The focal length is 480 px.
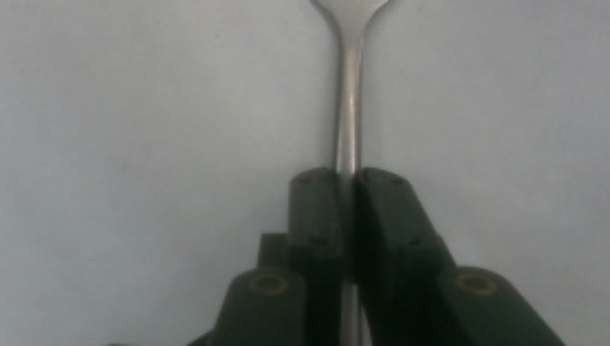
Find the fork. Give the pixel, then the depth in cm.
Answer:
(349,76), 11.0 cm

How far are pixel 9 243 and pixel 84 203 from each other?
0.069 feet

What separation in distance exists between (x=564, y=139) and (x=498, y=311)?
0.220 ft

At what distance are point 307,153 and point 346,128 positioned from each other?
0.036 ft

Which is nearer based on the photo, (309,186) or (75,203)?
(309,186)

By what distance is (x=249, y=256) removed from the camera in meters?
0.114

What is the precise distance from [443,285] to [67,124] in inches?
3.66

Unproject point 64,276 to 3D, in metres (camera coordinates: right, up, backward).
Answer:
(-0.058, -0.025, -0.115)

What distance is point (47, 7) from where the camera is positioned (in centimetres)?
11.2

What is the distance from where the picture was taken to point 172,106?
113 millimetres

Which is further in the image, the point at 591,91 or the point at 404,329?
the point at 591,91

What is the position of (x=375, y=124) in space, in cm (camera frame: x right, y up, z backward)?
(1.6, 1.1, -11.1)

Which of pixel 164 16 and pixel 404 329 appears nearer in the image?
pixel 404 329

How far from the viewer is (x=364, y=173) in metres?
0.097

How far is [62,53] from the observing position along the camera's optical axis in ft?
0.369

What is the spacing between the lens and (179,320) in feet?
0.377

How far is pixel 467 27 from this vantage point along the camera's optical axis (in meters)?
0.111

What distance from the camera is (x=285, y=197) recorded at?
11.3cm
